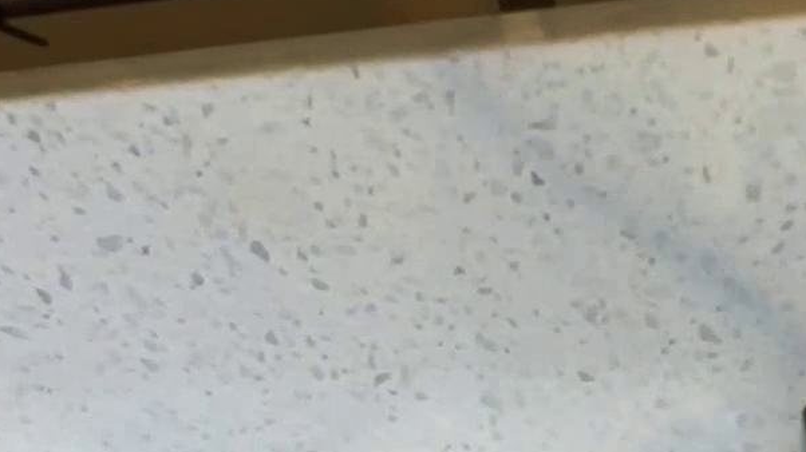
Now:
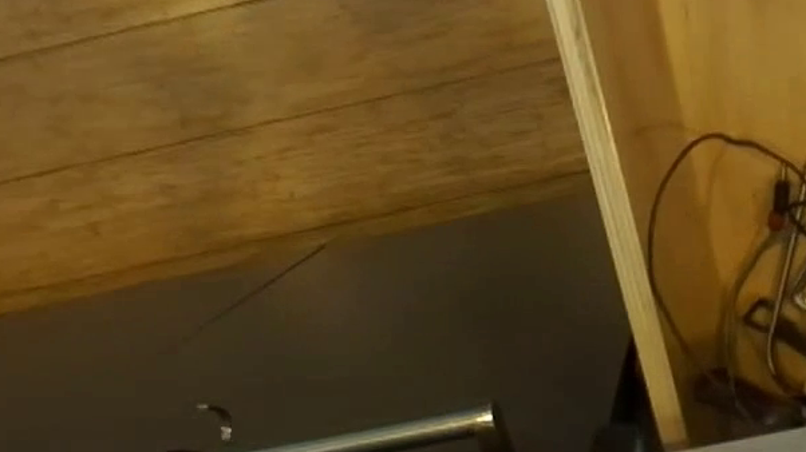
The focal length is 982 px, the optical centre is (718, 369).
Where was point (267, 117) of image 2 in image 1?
out of view
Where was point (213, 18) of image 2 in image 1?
out of view
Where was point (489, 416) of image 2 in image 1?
out of view
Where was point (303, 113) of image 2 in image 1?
out of view
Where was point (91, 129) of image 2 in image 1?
out of view
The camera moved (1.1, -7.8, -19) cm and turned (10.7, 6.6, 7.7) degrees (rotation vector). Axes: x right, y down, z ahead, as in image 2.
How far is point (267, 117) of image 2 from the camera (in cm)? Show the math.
In image 1: out of view, so can't triangulate
Estimated depth ≈ 125.1 cm
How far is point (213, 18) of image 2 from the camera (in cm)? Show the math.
In image 1: out of view, so can't triangulate
Estimated depth ≈ 120.7 cm
